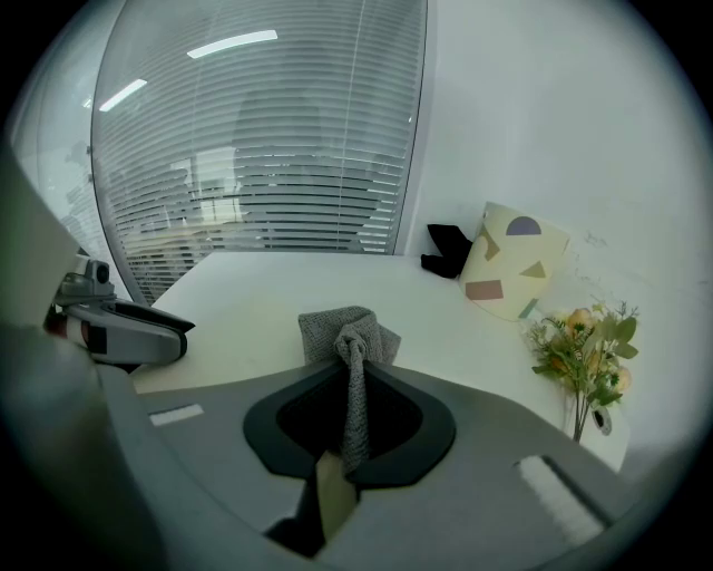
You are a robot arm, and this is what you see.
Could you estimate how far the point at (348, 138) is from the camera?
A: 32.1 cm
B: 57.9 cm
A: 32.1 cm
Work out which of the point at (299, 206) and the point at (259, 359) is closer to the camera.
A: the point at (259, 359)
B: the point at (299, 206)
A: the point at (259, 359)
Estimate the real-world distance between the point at (441, 199) and the point at (299, 206).
A: 4.6 cm
B: 36.1 cm
C: 18.2 cm
D: 9.2 cm
B: 36.1 cm
Need depth of the point at (441, 199) from the camera.
A: 63.3 cm
B: 37.4 cm
C: 181.1 cm
D: 107.0 cm
B: 37.4 cm
